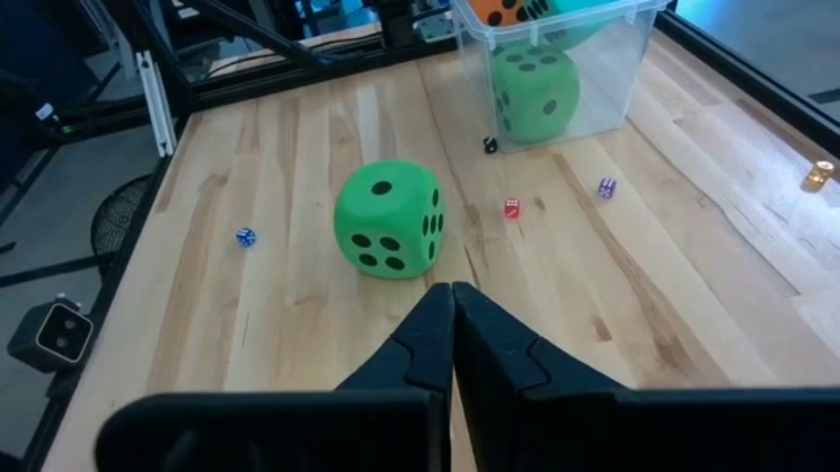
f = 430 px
The forward offset of the small blue die near 246,236 from the gripper's fingertips along the gripper's pointing direction is 327 millimetres.
Counting only the direction the gripper points, the bright green die near 389,203 is ahead of the jaw tips by 235 millimetres.
The horizontal offset in the image from the tool tip to the bright green die near 389,203 is 34 millimetres left.
